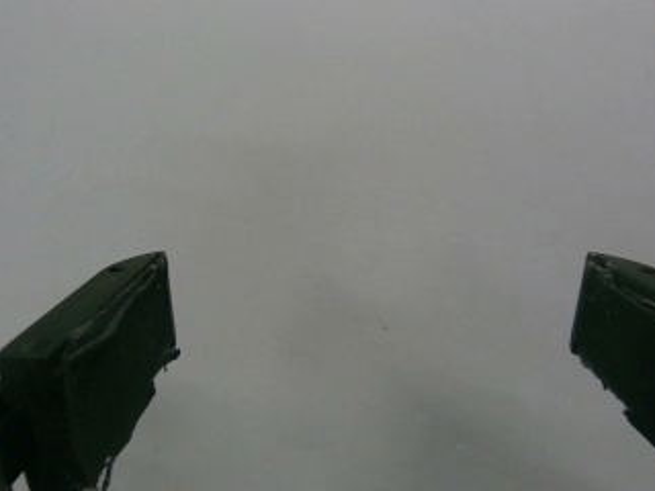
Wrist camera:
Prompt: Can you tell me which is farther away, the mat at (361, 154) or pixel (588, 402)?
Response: mat at (361, 154)

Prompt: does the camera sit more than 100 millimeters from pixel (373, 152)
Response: yes

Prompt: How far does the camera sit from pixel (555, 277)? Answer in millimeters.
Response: 157

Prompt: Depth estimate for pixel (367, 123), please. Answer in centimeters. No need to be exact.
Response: 19

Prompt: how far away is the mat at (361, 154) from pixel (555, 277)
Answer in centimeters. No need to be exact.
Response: 9

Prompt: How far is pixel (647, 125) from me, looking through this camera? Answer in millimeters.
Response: 196

